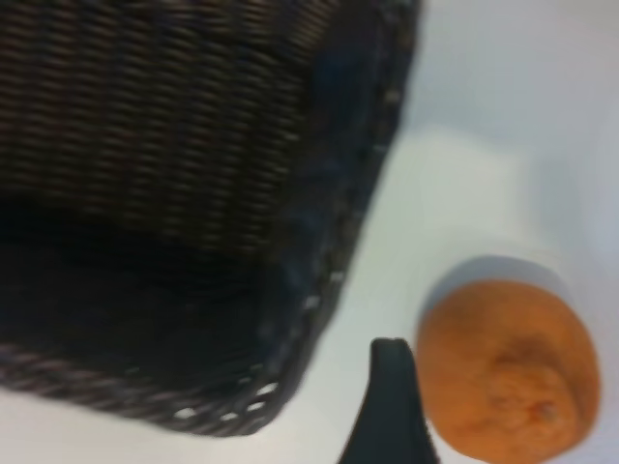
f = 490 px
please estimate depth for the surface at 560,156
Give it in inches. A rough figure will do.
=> about 9 in
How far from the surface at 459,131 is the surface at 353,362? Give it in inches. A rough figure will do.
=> about 5 in
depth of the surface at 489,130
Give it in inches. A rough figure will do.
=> about 10 in
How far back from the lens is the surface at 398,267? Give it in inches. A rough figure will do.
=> about 10 in
